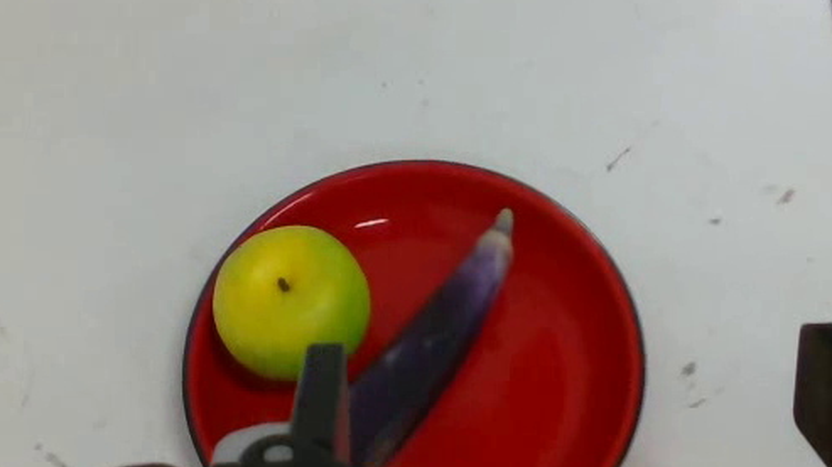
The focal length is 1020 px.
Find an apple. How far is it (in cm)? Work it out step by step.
Location: (291, 287)
Opposite edges: (220, 333), (359, 266)
Size in pixels = √((359 − 220)² + (333 − 266)²) = 154 px
Real size ≈ 8.2 cm
Depth = focal length × real size / size in pixels = 1020 × 8.2 / 154 = 54.3 cm
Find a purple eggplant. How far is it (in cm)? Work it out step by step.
Location: (392, 397)
Opposite edges: (410, 320), (461, 362)
Size in pixels = √((461 − 410)² + (362 − 320)²) = 66 px
Real size ≈ 3.6 cm
Depth = focal length × real size / size in pixels = 1020 × 3.6 / 66 = 55.6 cm
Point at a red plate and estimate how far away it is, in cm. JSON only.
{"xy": [524, 440], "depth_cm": 54.3}
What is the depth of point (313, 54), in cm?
70.9
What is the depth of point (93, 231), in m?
0.637
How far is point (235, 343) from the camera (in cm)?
53.4
